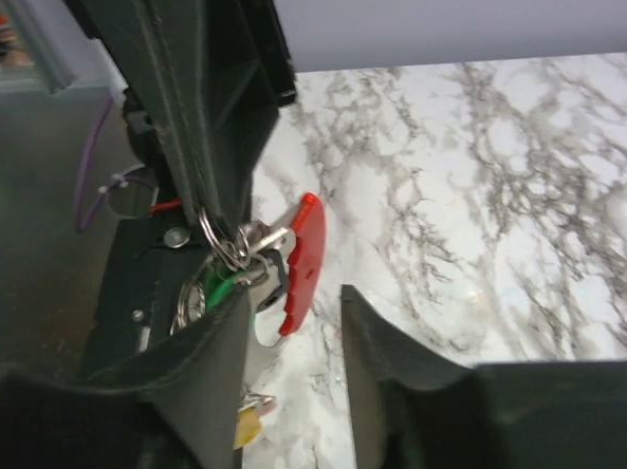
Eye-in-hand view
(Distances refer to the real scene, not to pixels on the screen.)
Q: How far from the spot at <247, 126> is the spot at <554, 418>?
A: Around 6.3 inches
Q: how far away is the spot at <554, 418> from the camera in this shot
A: Around 1.2 inches
Q: Which one's further back, the spot at <592, 227> or the spot at <328, 40>?
A: The spot at <328, 40>
Q: Is the spot at <247, 126> more than 9 inches from where the picture was taken? (Y/N)
A: N
Q: Which has more distance from the camera: the spot at <417, 230> or the spot at <54, 57>?
A: The spot at <54, 57>
Q: How far is the spot at <417, 230> located from the spot at <54, 57>?
A: Around 25.1 inches
Q: Camera-to-spot at <142, 138> range?
A: Around 16.8 inches
Q: how far between the spot at <592, 227> and the spot at <142, 138>
A: Around 20.2 inches
